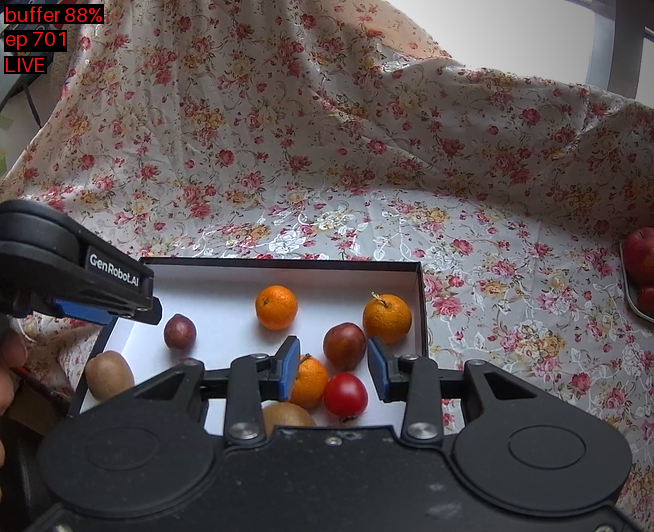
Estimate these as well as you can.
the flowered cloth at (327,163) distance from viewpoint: 44.8 centimetres.
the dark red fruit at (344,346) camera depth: 24.2 centimetres.
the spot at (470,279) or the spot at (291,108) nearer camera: The spot at (470,279).
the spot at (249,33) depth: 33.9 centimetres.
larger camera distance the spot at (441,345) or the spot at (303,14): The spot at (303,14).
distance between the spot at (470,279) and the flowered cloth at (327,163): 27.3 centimetres.
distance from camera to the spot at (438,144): 39.0 centimetres.
